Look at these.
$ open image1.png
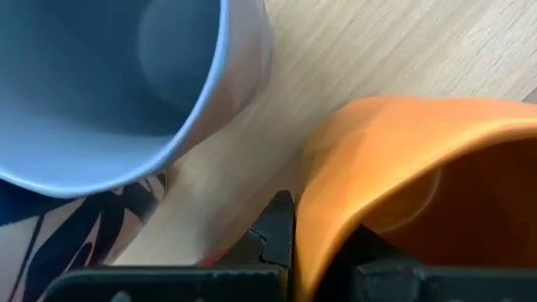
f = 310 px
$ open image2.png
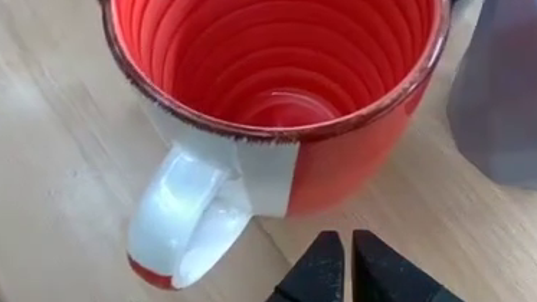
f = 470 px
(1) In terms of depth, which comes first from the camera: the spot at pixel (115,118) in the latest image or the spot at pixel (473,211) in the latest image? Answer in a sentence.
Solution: From the camera's viewpoint, the closer of the spot at pixel (115,118) in the latest image and the spot at pixel (473,211) in the latest image is the spot at pixel (473,211) in the latest image.
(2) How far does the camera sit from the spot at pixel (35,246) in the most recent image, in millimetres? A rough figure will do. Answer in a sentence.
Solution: The camera's distance to the spot at pixel (35,246) in the most recent image comes out to 246 mm.
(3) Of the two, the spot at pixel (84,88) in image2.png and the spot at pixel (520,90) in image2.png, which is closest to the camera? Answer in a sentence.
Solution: Measured from the camera, the closer of the spot at pixel (84,88) in image2.png and the spot at pixel (520,90) in image2.png is the spot at pixel (520,90) in image2.png.
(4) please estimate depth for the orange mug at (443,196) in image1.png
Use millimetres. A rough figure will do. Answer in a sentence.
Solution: The distance between the lens and the orange mug at (443,196) in image1.png is 139 mm.
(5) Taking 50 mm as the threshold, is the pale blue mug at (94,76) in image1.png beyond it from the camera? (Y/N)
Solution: Y.
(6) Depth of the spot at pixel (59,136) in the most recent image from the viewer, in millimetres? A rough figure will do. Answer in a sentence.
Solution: Along the camera's viewing axis, the spot at pixel (59,136) in the most recent image is 273 mm out.
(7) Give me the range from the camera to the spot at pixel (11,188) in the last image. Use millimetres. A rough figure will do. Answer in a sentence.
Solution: The spot at pixel (11,188) in the last image is at a depth of 261 mm.
